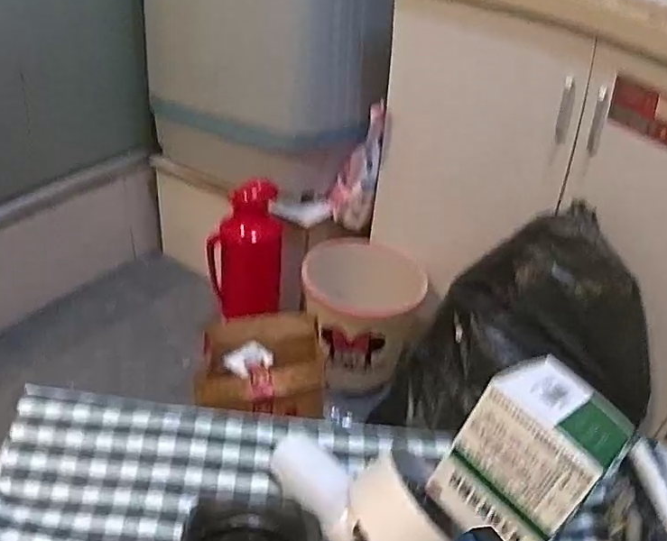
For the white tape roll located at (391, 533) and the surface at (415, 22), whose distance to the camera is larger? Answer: surface at (415, 22)
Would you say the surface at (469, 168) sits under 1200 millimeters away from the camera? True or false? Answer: true
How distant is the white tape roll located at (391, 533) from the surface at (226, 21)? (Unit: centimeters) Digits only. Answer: 97.0
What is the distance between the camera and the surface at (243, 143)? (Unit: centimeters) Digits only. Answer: 108.0
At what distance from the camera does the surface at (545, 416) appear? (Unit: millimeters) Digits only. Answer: 255
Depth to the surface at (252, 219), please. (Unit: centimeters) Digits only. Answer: 99.8
